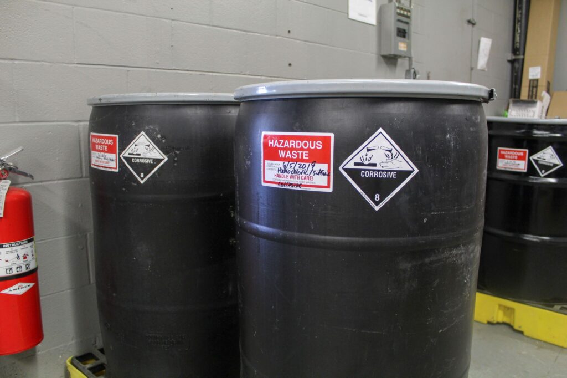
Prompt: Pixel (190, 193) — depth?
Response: Approximately 64.3in.

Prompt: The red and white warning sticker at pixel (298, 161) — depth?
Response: Approximately 50.5in.

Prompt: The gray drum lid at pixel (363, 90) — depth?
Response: Approximately 48.4in.

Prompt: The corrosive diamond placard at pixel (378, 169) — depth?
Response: Approximately 48.7in.

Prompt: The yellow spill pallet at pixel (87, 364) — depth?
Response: Approximately 77.4in.

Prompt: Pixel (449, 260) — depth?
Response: Approximately 52.1in.

